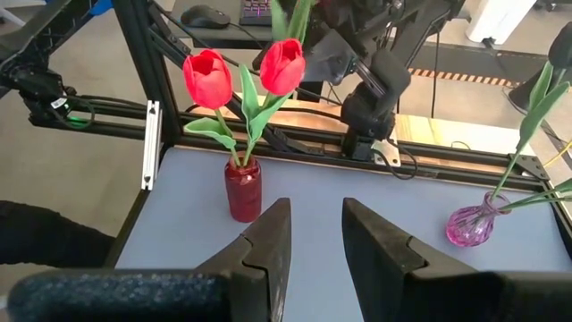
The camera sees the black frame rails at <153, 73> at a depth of 441 millimetres.
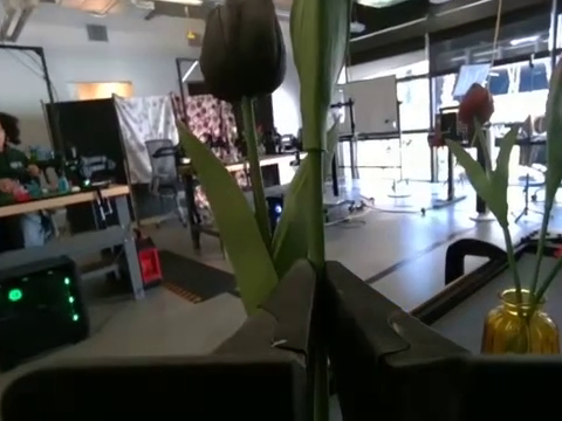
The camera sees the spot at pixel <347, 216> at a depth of 4134 millimetres.
